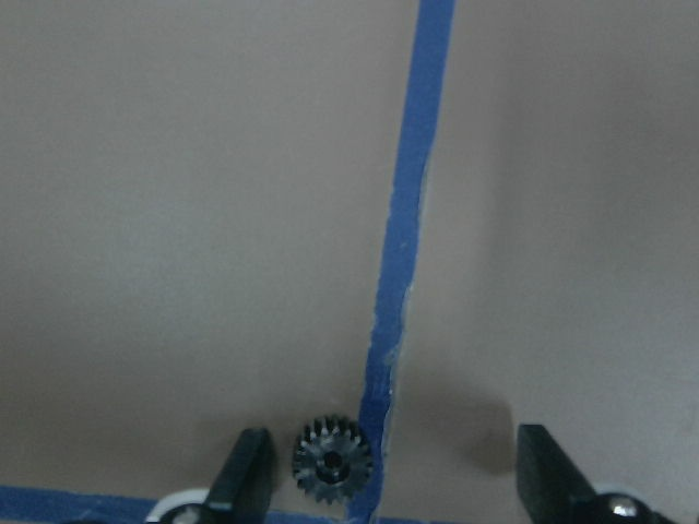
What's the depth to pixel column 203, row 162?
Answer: approx. 5.4in
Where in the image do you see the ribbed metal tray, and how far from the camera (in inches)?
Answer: not in this picture
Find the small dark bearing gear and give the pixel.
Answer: column 333, row 460
